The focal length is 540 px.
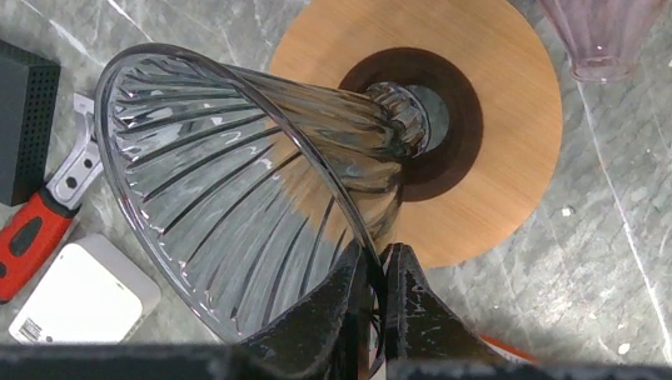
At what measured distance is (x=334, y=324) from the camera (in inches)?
3.49

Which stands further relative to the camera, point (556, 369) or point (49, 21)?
point (49, 21)

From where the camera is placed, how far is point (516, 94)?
0.195m

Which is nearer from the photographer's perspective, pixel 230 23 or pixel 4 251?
pixel 230 23

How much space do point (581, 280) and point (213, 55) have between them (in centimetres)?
26.5

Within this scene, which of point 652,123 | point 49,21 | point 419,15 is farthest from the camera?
point 49,21

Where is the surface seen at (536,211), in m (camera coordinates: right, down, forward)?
(0.119, 0.013, 0.308)

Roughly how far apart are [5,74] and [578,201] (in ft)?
1.187

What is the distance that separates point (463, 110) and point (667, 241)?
0.177 metres

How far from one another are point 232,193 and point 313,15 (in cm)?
8.4

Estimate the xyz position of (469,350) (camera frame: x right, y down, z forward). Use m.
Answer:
(0.019, 0.023, 0.075)

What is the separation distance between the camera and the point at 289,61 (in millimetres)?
220

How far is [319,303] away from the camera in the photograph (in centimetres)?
9.9

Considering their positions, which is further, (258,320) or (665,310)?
(665,310)

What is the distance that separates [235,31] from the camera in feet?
1.111

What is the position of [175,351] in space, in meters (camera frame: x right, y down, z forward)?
(-0.010, 0.010, 0.036)

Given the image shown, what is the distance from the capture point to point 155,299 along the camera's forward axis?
402 millimetres

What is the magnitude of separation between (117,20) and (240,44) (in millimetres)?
85

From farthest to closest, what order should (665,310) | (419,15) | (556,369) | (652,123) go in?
(665,310)
(652,123)
(419,15)
(556,369)

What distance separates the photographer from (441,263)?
22.1 centimetres

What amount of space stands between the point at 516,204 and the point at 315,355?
15.1cm

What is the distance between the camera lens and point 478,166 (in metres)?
0.206

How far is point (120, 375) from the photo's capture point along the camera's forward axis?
0.116ft
